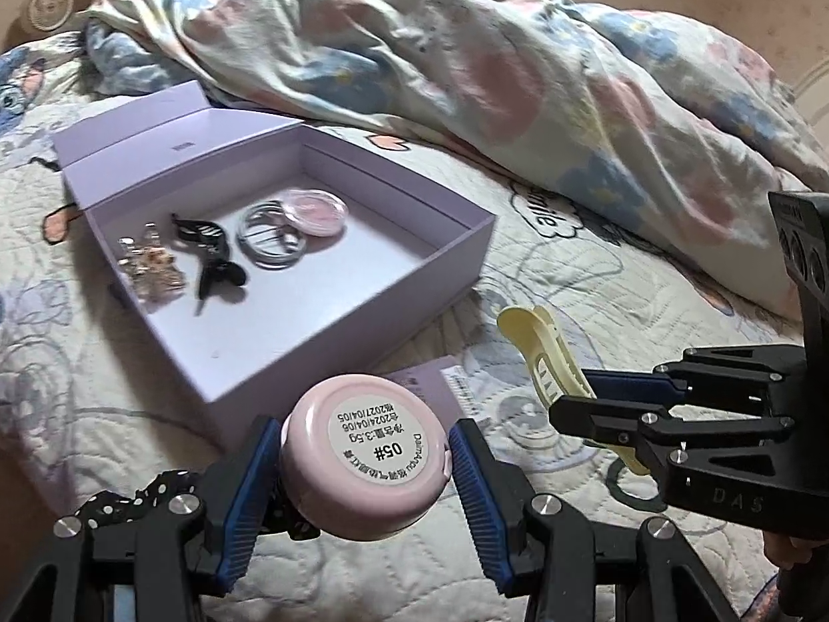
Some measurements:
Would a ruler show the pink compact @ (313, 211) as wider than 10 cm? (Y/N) N
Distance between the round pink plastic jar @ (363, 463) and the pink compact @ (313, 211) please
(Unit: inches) 10.1 in
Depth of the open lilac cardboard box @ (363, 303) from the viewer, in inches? 7.9 in
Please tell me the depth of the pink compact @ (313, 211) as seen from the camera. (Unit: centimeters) 32.3 cm
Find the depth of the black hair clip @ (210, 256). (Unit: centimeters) 27.5 cm
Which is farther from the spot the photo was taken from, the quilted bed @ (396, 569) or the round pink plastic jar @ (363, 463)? the quilted bed
